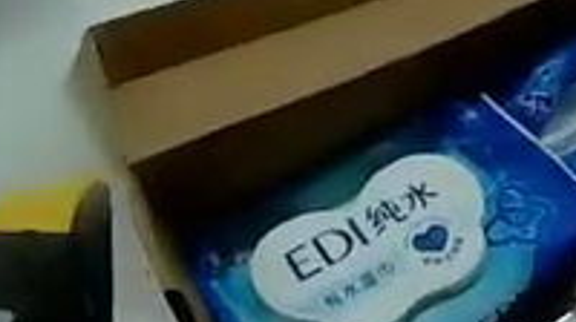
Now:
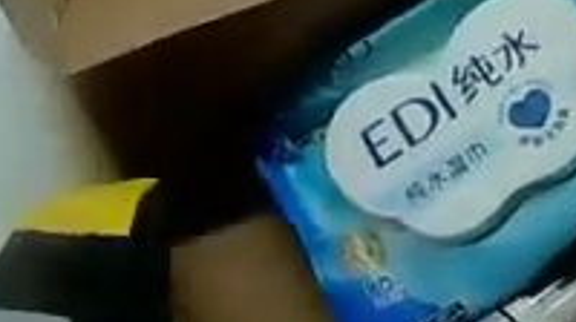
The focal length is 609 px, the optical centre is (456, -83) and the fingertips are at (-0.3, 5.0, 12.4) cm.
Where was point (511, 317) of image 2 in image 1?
out of view
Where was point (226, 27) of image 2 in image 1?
[258, 123]
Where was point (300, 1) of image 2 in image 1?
[327, 99]
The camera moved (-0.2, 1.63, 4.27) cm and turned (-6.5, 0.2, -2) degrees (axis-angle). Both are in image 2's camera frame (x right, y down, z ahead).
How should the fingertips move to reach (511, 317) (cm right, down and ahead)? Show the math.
Same point in image 1: out of view, so can't triangulate
Depth ≈ 17.3 cm
Right of the camera ≈ 1.9 cm
Down from the camera ≈ 13.5 cm
Offset = (right, down, depth) − fingertips = (1.9, 13.5, 17.3) − (-0.3, 5.0, 12.4) = (2.2, 8.5, 4.9) cm
Between the fingers? no
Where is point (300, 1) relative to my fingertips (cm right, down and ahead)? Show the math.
Same point in image 1: (327, 99)
Lens distortion: too large to triangulate
Depth ≈ 21.5 cm
Right of the camera ≈ -5.6 cm
Down from the camera ≈ 3.1 cm
Offset = (right, down, depth) − fingertips = (-5.6, 3.1, 21.5) − (-0.3, 5.0, 12.4) = (-5.3, -1.9, 9.1) cm
Between the fingers? no
